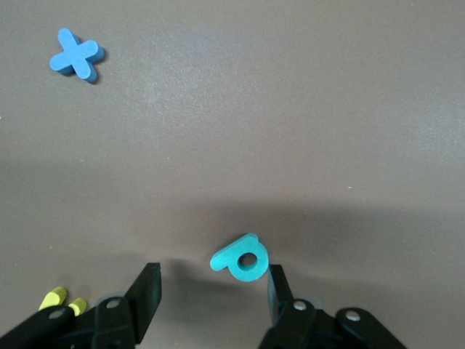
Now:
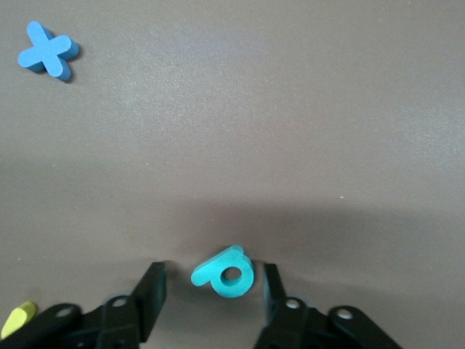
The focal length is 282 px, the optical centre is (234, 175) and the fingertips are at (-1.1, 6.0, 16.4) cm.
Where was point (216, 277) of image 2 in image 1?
[233, 262]
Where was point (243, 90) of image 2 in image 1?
[257, 88]
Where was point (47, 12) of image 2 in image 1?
[75, 19]
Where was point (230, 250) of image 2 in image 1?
[246, 237]
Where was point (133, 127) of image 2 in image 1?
[154, 124]
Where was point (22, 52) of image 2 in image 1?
[54, 57]
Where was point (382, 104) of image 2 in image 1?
[387, 100]
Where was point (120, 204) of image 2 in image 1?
[143, 196]
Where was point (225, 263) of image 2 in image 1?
[242, 249]
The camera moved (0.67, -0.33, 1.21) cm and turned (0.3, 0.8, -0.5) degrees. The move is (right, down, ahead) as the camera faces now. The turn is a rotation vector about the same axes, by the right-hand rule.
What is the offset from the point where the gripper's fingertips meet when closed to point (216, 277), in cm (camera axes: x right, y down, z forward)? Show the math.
In image 1: (233, 262)
Lens distortion: small
With the camera's turn undone = (233, 262) rotated by (-0.3, -0.8, 0.5) degrees = (228, 264)
Disparity in y = 264 - 277 = -13 px
Pixels from centre = 264 - 175 = 89 px
Depth = (focal length * move down - pixels from centre * move ahead) / disparity = (282 * (-0.33) - 89 * 1.21) / (-13) = (-93.06 - 107.69) / (-13) = -200.75 / (-13) = 15.4 cm
Right of the camera = (x - centre x) * depth / focal length = (216 - 234) * 15.4 / 282 = -1.0 cm
Down from the camera = (y - centre y) * depth / focal length = (277 - 175) * 15.4 / 282 = 5.6 cm
Offset = (right, down, depth) - fingertips = (-1.0, 5.6, 15.4) - (-1.1, 6.0, 16.4) = (0.1, -0.4, -1.0) cm
Is that point where the fingertips would close? yes
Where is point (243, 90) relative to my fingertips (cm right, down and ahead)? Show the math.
In image 1: (257, 88)
Lens distortion: small
With the camera's turn undone = (257, 88) rotated by (-0.3, -0.8, 0.5) degrees = (254, 90)
Disparity in x = 254 - 243 = 11 px
Pixels from centre = 254 - 234 = 20 px
Depth = (focal length * move right - pixels from centre * move ahead) / disparity = (282 * 0.67 - 20 * 1.21) / 11 = (188.94 - 24.2) / 11 = 164.74 / 11 = 15.0 cm
Right of the camera = (x - centre x) * depth / focal length = (243 - 234) * 15.0 / 282 = 0.5 cm
Down from the camera = (y - centre y) * depth / focal length = (90 - 175) * 15.0 / 282 = -4.5 cm
Offset = (right, down, depth) - fingertips = (0.5, -4.5, 15.0) - (-1.1, 6.0, 16.4) = (1.6, -10.5, -1.4) cm
Is that point where the fingertips would close? no
